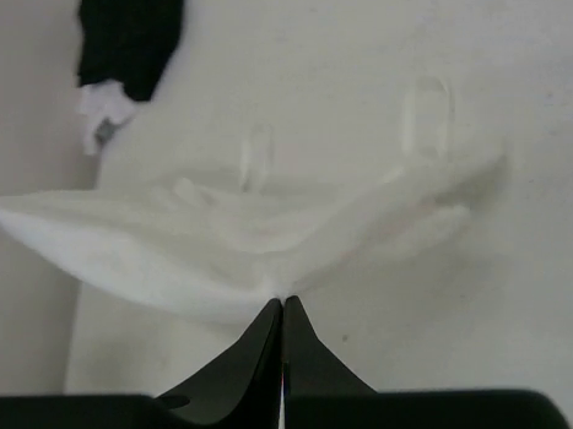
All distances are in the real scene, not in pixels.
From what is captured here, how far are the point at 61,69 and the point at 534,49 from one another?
2.535 ft

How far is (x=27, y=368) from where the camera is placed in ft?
2.427

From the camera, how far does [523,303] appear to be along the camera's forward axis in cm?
25.4

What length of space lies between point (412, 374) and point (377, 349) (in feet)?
0.103

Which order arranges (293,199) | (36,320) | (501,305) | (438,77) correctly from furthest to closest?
(36,320) > (293,199) > (438,77) > (501,305)

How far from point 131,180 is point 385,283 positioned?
18.17 inches

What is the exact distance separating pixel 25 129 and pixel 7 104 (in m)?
0.042

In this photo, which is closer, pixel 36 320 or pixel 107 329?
pixel 107 329

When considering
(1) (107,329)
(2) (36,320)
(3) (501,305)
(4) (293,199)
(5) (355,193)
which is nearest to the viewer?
(3) (501,305)

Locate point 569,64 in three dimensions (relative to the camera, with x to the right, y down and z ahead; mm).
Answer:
(157, -83, 266)

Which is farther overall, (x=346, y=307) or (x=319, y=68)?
(x=319, y=68)

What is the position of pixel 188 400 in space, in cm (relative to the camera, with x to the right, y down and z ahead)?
(-1.5, 2.9, 7.3)

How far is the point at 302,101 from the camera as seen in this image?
1.426 ft

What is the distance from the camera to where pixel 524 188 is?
269 millimetres

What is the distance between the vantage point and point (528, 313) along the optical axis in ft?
0.824

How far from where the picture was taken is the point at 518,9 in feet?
0.977

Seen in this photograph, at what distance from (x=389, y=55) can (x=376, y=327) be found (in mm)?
203

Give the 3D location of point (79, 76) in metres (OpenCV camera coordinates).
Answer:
(-0.310, -0.206, 0.742)

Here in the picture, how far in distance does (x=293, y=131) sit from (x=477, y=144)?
0.179 metres

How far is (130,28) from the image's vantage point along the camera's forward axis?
26.93 inches

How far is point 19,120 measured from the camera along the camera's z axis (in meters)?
0.775

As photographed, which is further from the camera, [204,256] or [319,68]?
[319,68]

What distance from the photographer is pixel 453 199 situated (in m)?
0.300
